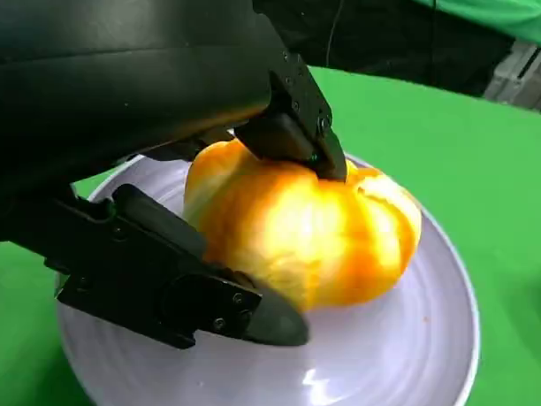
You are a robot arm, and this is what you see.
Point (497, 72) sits 29.5 inches from the camera.
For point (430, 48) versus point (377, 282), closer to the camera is point (377, 282).
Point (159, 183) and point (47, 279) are 3.0 inches apart.
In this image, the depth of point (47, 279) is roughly 6.6 inches.
